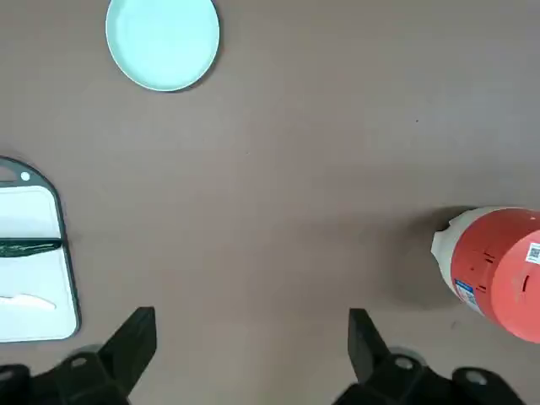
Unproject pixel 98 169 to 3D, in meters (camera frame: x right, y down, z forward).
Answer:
(-0.313, -0.069, 0.589)

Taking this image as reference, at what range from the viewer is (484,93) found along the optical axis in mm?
556

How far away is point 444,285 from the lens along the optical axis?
61.5 centimetres

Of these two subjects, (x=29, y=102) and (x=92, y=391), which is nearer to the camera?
(x=92, y=391)

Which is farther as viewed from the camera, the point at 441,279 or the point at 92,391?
the point at 441,279

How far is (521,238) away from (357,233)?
0.245 m

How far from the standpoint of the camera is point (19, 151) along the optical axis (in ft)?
1.923

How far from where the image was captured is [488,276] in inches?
17.21

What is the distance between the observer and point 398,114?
56.5 centimetres

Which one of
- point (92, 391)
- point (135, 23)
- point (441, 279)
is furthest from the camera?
point (441, 279)

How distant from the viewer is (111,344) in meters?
0.109

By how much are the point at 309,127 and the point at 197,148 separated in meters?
0.200

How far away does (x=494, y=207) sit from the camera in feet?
1.777

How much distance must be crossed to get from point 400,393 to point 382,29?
23.40 inches

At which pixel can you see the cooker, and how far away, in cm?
[497,283], 42.8 cm

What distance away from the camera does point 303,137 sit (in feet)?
1.883

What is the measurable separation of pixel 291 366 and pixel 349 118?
1.601 feet

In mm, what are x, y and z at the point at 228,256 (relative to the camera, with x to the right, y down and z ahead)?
(-81, 93, 613)
